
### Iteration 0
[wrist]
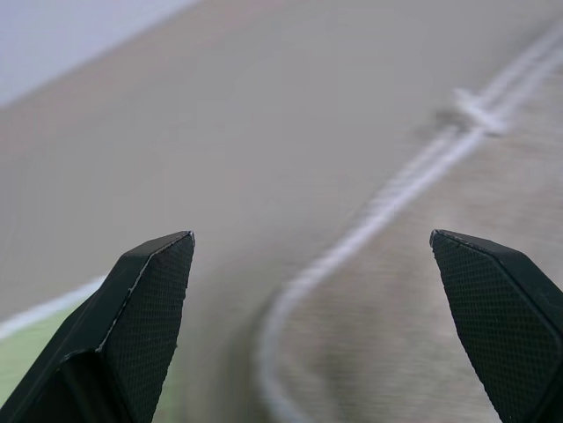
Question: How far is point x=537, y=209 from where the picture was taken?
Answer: 6.9 inches

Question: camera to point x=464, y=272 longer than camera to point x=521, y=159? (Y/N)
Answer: N

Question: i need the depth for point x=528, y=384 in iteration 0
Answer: 2.5 inches


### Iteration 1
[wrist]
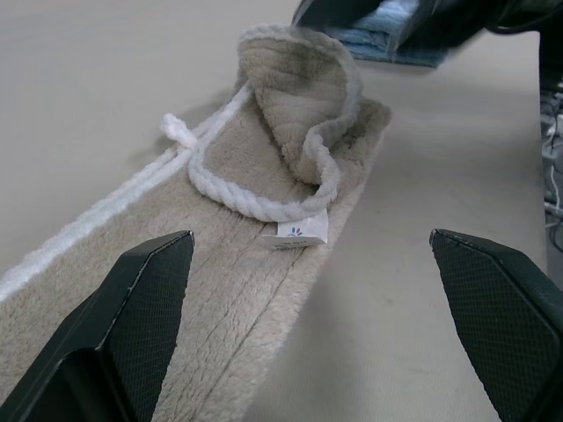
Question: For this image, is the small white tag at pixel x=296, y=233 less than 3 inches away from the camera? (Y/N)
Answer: N

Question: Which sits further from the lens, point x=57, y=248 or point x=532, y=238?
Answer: point x=532, y=238


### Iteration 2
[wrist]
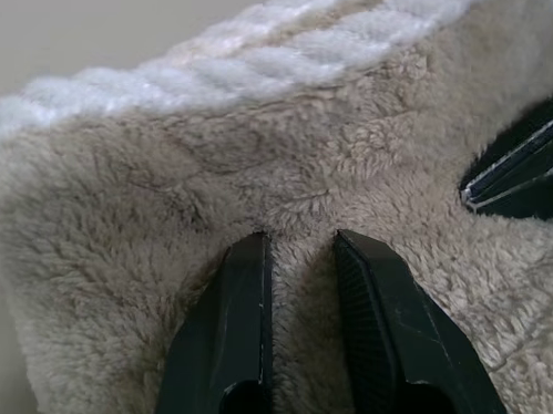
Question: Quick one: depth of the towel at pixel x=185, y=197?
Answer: 3.6 inches

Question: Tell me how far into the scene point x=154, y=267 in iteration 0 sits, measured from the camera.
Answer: 3.0 inches

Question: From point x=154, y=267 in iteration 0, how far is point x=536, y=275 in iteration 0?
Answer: 3.1 inches

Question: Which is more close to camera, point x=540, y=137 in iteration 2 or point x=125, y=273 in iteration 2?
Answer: point x=125, y=273 in iteration 2

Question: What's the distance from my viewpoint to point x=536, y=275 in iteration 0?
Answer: 2.7 inches

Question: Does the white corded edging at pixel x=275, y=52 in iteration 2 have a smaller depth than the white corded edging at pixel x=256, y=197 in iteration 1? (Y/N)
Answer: Y

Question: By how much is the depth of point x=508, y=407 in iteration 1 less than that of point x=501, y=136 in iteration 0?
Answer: 5.7 inches

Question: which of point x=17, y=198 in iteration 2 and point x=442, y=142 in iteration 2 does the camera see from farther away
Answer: point x=442, y=142 in iteration 2

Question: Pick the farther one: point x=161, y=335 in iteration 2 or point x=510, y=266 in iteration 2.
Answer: point x=510, y=266 in iteration 2

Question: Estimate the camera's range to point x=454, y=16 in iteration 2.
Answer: 4.4 inches

